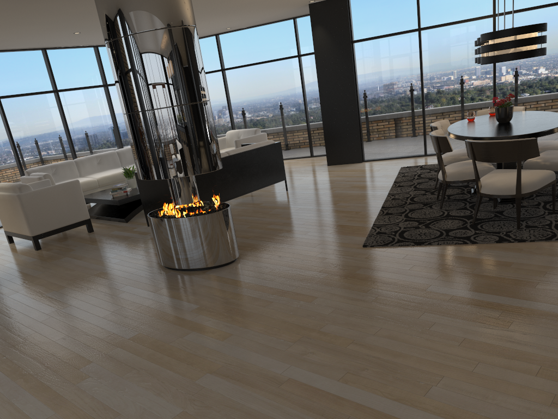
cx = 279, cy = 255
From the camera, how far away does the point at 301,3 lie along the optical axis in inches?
310

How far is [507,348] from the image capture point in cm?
261

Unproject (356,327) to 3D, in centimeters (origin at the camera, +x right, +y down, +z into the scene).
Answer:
(49, 46, 307)

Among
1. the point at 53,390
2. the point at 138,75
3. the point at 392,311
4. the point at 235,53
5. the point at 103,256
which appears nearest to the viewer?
the point at 53,390

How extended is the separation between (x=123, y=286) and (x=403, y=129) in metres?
5.89

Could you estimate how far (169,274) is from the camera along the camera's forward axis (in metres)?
4.56

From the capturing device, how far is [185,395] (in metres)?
2.64

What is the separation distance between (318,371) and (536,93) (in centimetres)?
695

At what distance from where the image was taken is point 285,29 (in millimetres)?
9583

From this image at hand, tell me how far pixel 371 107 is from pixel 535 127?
4106mm

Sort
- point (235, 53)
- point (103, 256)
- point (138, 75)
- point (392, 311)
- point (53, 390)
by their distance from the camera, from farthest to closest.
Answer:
point (235, 53), point (103, 256), point (138, 75), point (392, 311), point (53, 390)

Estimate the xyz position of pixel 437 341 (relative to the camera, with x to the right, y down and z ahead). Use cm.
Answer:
(91, 50, 277)

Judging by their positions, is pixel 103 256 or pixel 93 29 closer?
pixel 103 256

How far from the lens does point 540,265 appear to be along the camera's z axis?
3518 millimetres

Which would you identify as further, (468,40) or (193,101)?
(468,40)

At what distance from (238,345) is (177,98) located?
7.15 ft

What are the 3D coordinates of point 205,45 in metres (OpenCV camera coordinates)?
(-1.56, -4.47, 10.26)

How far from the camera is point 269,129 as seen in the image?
1044 cm

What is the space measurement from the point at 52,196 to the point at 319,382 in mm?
5083

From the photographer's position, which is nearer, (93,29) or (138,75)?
(138,75)

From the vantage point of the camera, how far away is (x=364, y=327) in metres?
3.06

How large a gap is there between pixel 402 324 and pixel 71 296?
9.90 ft

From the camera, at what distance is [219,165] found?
4326mm
